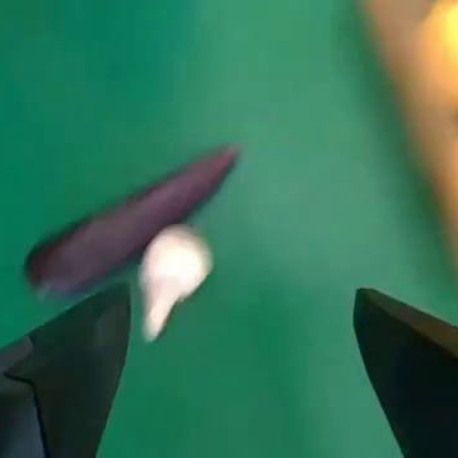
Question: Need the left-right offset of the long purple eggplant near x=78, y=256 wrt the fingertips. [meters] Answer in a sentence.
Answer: Lining my fingers up with the long purple eggplant near x=78, y=256 takes a sideways move of 0.091 m left.

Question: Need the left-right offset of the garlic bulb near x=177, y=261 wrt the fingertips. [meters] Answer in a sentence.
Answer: Lining my fingers up with the garlic bulb near x=177, y=261 takes a sideways move of 0.030 m left.

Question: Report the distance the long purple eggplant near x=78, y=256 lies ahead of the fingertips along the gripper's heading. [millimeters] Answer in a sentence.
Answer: In the gripper's forward direction, the gap from the tips to the long purple eggplant near x=78, y=256 measures 136 mm.

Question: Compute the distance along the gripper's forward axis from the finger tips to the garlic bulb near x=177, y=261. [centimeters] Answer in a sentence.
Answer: Along where the gripper points, the separation between its tips and the garlic bulb near x=177, y=261 is 13.2 cm.

